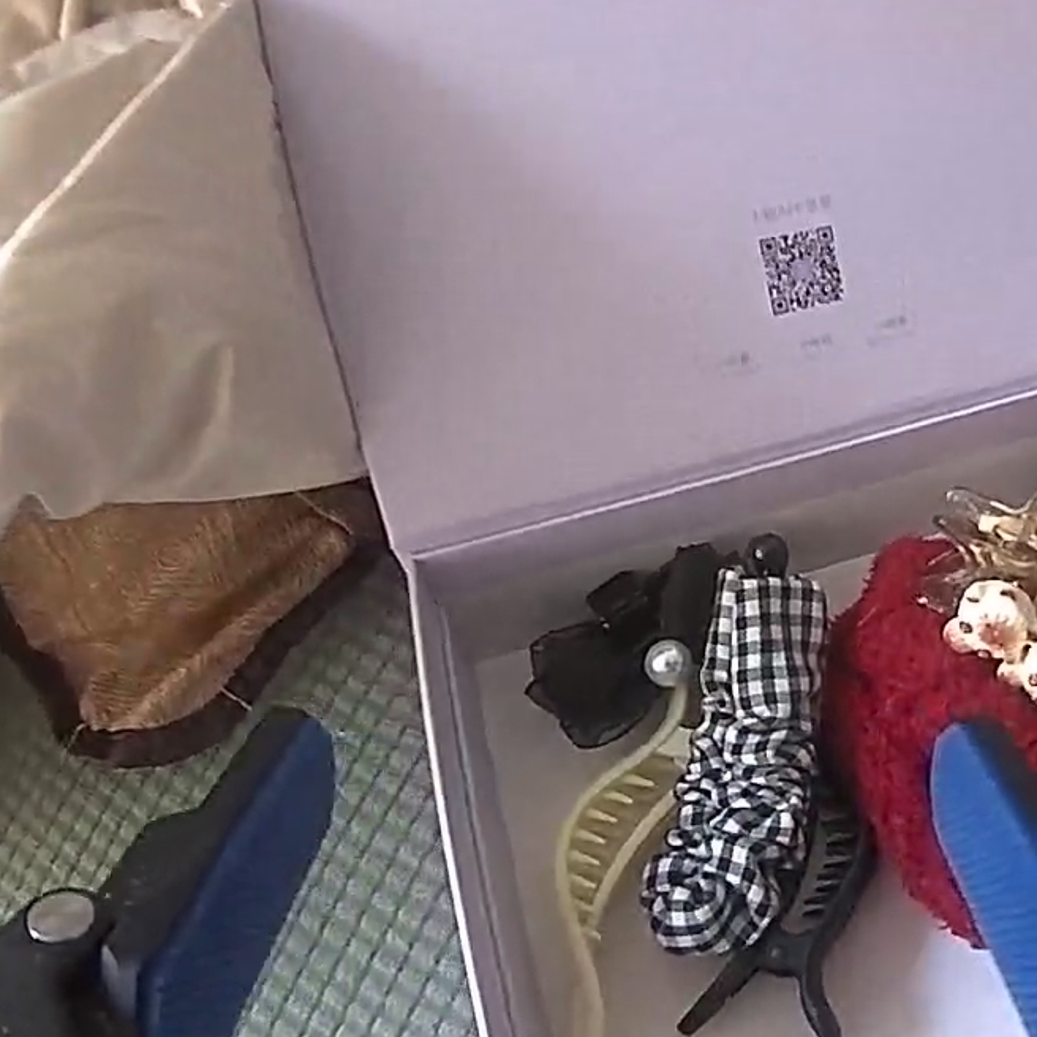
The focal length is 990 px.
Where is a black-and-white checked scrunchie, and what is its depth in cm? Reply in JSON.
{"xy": [750, 773], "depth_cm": 21.3}
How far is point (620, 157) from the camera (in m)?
0.223
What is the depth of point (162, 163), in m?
0.178
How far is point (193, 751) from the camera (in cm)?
26.1
